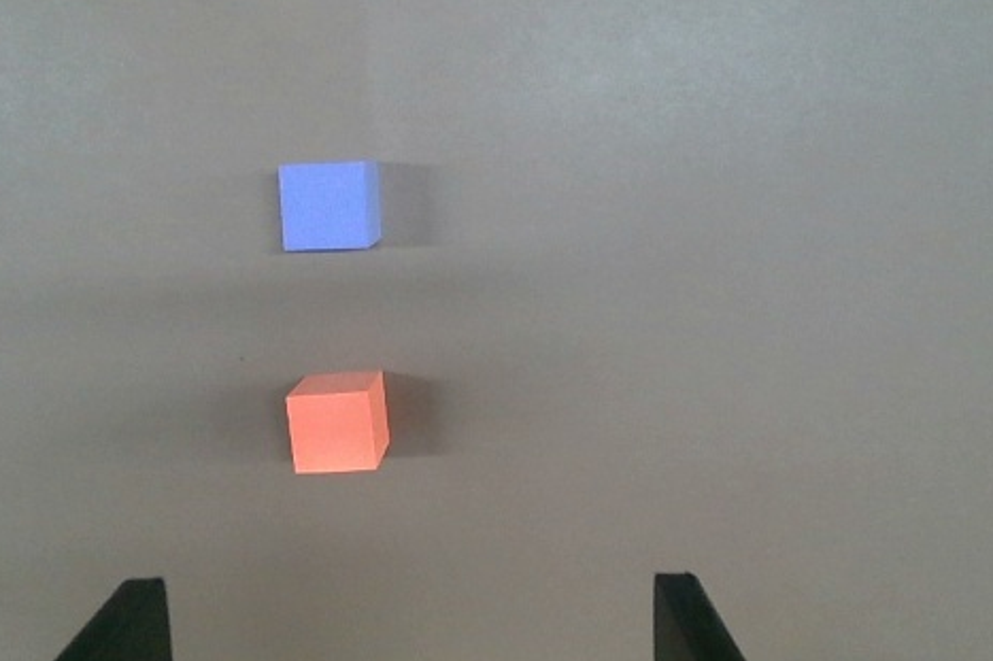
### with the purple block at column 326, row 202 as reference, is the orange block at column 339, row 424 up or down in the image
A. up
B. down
B

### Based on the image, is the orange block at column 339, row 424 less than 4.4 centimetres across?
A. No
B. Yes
A

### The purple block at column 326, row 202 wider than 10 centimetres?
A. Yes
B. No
B

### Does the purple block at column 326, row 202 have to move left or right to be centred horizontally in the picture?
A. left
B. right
B

